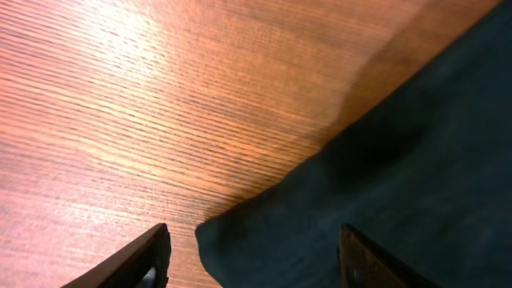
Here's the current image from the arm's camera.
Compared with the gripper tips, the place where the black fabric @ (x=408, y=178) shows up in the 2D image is higher.
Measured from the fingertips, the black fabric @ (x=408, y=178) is 11 cm away.
